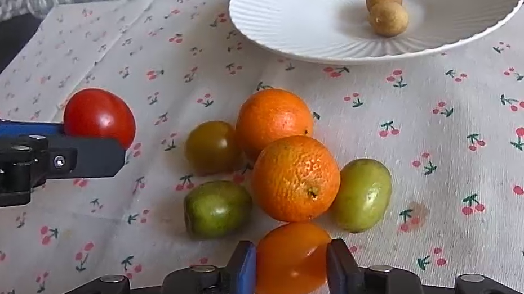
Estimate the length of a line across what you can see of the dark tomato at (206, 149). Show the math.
Physical span ≈ 3.0 cm
Edge pixels: (185, 155), (236, 142)
Span in the image = √((236 − 185)² + (155 − 142)²) = 53 px
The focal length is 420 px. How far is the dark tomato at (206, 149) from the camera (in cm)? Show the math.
Distance from the camera = focal length × physical span ÷ span in the image = 420 × 3.0 ÷ 53 = 23.8 cm
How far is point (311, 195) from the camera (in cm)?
16.8
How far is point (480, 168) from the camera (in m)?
0.195
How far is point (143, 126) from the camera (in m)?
0.287
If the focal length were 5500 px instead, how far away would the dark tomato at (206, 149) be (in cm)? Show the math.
Distance from the camera = focal length × physical span ÷ span in the image = 5500 × 3.0 ÷ 53 = 311.3 cm
